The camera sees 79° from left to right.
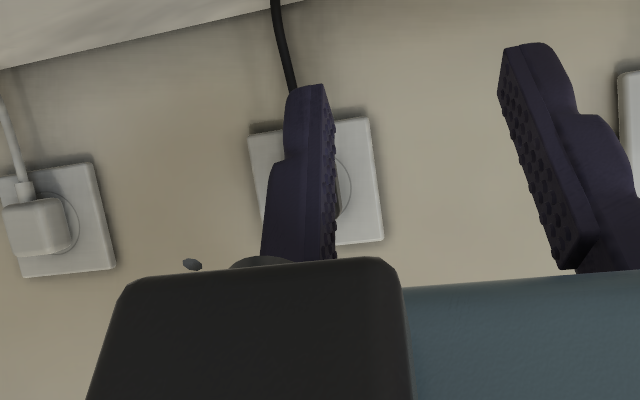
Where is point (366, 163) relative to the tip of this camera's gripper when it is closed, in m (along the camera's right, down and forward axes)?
(0.027, 0.005, 0.139)

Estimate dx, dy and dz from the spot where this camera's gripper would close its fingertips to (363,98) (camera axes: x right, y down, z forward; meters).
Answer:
(0.025, -0.038, 0.143)

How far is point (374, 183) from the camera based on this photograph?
256mm

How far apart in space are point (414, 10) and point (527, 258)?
0.578 feet

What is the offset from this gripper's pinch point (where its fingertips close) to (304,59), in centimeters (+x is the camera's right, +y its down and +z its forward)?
(-1.4, -6.5, 14.5)

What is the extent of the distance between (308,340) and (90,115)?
12.57 inches

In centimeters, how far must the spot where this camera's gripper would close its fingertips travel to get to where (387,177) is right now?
15.5

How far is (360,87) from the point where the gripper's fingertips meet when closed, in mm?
151

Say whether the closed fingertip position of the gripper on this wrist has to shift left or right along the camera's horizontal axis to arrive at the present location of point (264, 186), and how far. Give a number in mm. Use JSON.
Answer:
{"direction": "left", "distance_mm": 42}

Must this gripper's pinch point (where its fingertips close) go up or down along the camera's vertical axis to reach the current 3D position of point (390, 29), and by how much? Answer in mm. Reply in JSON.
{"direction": "up", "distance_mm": 80}

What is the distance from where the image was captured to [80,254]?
0.303m

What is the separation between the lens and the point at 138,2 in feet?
0.702

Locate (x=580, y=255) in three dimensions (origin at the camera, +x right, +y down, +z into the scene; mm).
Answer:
(50, 11, 75)

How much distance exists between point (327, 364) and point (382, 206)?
239 millimetres

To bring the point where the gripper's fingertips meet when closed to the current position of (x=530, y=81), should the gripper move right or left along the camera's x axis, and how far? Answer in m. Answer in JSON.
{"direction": "right", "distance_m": 0.046}

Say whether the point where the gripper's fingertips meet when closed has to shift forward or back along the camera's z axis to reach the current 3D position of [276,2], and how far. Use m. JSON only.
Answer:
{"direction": "forward", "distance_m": 0.107}

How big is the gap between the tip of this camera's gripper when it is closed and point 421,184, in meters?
0.160

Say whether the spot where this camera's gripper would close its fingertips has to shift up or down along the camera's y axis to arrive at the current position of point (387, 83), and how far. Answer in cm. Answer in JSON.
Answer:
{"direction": "up", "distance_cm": 4.7}

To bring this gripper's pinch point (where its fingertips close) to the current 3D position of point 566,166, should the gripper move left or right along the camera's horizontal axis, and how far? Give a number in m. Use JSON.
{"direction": "right", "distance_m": 0.045}

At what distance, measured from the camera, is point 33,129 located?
303mm
